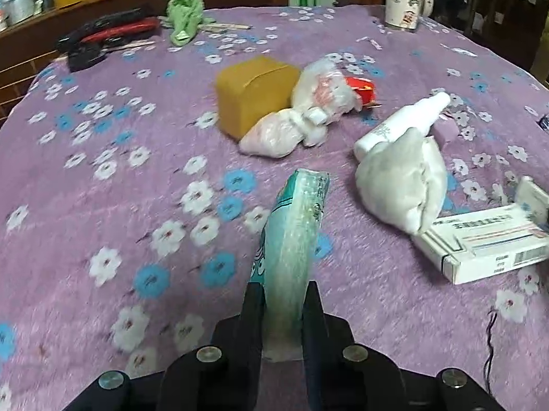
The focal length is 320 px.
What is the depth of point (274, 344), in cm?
11.0
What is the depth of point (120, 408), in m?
0.06
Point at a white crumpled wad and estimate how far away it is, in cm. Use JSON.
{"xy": [404, 185], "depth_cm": 17.6}
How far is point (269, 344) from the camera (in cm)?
11.1
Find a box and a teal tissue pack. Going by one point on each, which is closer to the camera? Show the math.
Box: pixel (488, 245), depth ≈ 16.2 cm
Teal tissue pack: pixel (292, 237), depth ≈ 12.3 cm
Depths: 12.3 < 16.2
Closer: teal tissue pack
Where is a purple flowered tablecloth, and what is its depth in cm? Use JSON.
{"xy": [75, 201], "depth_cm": 21.4}
